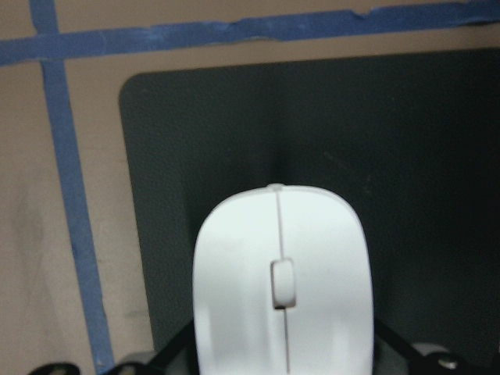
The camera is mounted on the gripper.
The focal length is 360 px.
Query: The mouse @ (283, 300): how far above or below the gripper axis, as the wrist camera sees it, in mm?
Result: I'd say 26 mm up.
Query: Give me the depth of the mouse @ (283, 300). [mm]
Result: About 116 mm.
